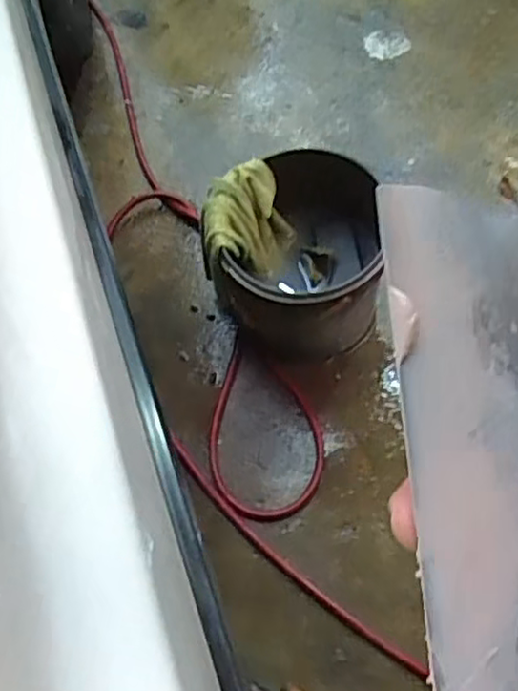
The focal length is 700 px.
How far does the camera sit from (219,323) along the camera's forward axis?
1083 millimetres

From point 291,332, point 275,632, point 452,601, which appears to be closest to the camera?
point 452,601

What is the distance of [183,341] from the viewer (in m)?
1.09

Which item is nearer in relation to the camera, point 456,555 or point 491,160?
point 456,555

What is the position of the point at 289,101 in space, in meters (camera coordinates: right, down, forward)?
(0.058, -0.459, 1.303)

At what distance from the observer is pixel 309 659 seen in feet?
2.90

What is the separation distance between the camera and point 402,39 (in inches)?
52.07

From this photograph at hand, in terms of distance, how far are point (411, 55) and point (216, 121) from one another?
39.3 cm

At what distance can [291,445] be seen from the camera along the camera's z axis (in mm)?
1008

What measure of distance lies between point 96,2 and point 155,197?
23.28 inches

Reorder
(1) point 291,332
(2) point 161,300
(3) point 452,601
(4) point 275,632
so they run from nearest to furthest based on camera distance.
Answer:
(3) point 452,601 → (4) point 275,632 → (1) point 291,332 → (2) point 161,300

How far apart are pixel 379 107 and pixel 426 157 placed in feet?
0.45

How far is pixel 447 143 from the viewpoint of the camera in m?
1.21

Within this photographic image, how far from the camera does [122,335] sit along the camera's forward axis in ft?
1.62

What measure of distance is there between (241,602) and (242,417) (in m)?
0.25

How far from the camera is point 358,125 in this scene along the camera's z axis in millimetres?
1229

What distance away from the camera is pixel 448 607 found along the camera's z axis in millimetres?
180

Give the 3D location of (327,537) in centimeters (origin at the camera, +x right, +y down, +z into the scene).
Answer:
(9.4, 26.3, 94.9)

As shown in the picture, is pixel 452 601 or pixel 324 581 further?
pixel 324 581

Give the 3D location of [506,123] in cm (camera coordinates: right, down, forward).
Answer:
(44.8, -40.3, 123.5)

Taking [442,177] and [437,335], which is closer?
[437,335]

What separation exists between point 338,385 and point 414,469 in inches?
32.93

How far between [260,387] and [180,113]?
600mm
